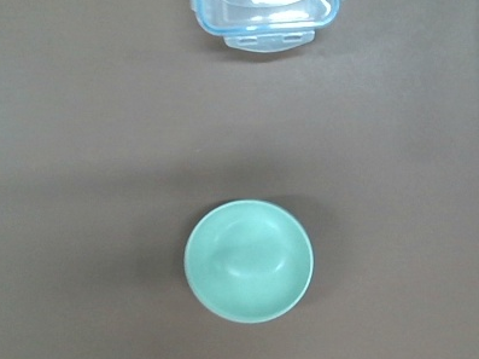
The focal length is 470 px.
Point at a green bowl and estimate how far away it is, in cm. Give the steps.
Position in the image: (249, 250)
Edges: (185, 262), (313, 262)
Size in the image = 313 - 185 = 128 px
Actual size ≈ 14.0 cm
Depth = focal length · actual size / size in the image = 470 · 14.0 / 128 = 51.4 cm
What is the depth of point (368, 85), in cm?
49.2
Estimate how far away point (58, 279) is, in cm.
54.7
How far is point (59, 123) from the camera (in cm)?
50.9
